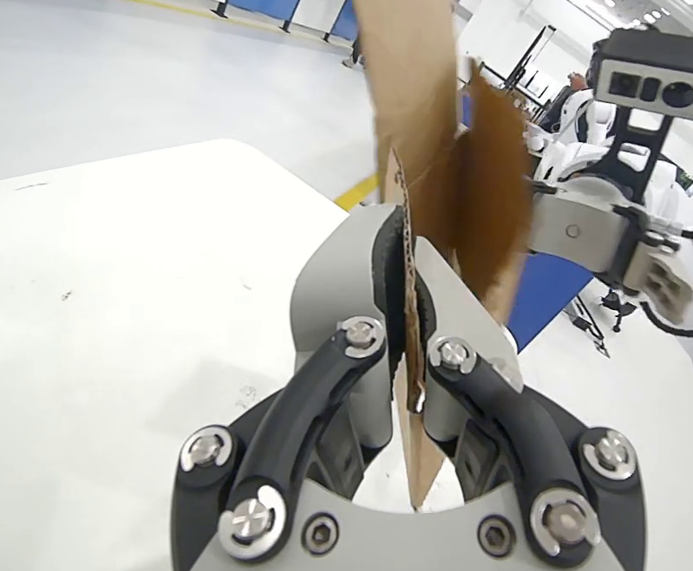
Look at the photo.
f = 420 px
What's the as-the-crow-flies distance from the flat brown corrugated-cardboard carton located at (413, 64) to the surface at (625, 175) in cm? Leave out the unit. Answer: 20.7
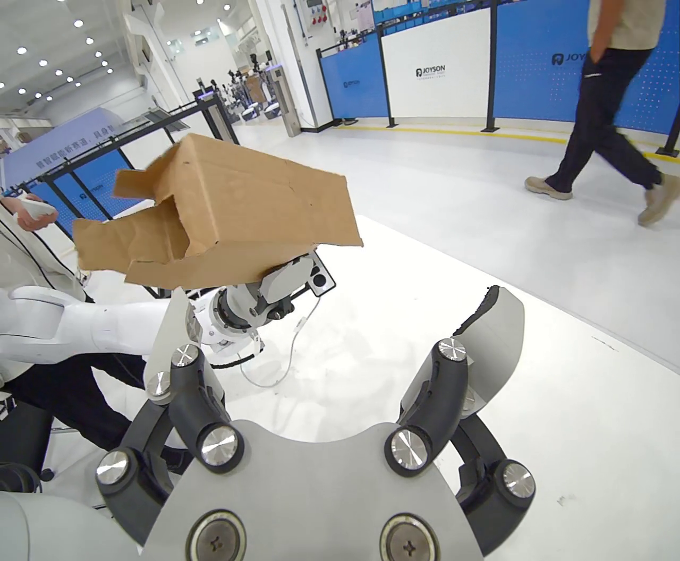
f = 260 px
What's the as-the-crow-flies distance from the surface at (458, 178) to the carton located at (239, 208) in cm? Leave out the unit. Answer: 227.6
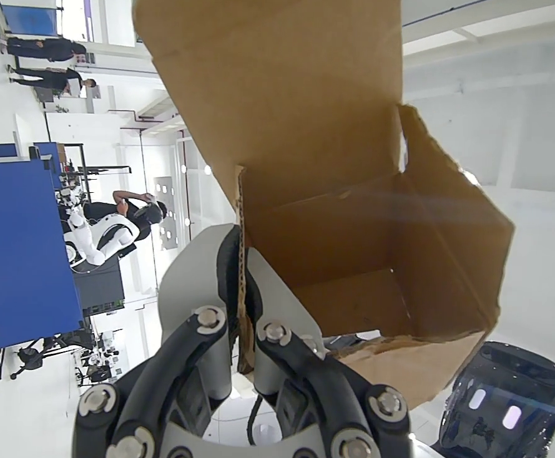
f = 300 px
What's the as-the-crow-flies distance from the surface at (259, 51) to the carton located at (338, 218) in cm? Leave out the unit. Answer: 9.0
